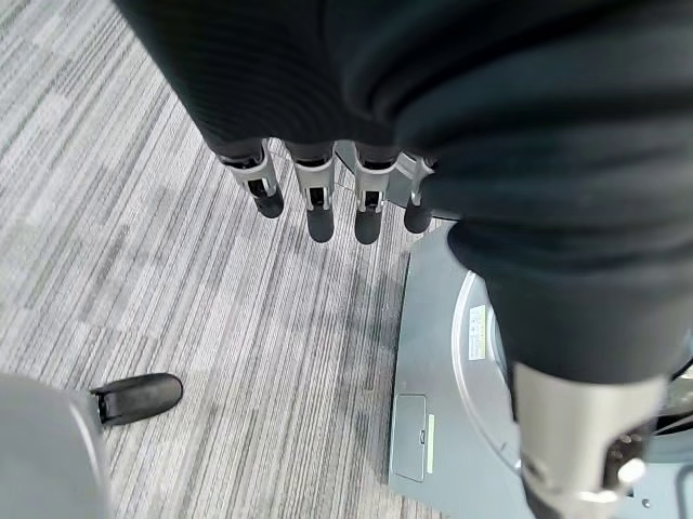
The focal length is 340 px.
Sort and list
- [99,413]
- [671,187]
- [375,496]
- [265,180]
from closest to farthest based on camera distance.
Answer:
[671,187], [265,180], [99,413], [375,496]

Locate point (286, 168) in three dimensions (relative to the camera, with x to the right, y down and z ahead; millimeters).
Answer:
(-141, -234, 710)

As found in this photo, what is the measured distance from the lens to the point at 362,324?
71.1 cm

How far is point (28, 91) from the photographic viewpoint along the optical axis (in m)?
0.534

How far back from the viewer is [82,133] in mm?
557

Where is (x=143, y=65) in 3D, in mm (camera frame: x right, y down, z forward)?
(-386, -394, 624)

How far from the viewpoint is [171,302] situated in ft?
1.843

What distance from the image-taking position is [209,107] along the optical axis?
0.274ft

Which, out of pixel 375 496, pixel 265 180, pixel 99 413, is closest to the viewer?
pixel 265 180

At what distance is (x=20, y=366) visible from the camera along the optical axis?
462mm

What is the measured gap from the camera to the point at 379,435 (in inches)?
26.47

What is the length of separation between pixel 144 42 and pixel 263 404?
23.52 inches

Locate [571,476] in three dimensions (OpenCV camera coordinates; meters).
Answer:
(0.051, 0.046, 0.080)

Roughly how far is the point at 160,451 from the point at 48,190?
0.435 m

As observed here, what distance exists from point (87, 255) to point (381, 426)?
23.31 inches

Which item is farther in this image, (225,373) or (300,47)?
(225,373)

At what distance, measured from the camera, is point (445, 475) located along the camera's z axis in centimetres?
51.2

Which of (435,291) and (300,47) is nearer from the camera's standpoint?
(300,47)

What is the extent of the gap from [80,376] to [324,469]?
0.413 metres

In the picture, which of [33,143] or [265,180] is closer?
[265,180]

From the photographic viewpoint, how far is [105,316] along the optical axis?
1.702ft

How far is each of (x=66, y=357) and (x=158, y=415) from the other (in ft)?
0.502

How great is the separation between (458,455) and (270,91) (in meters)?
0.546
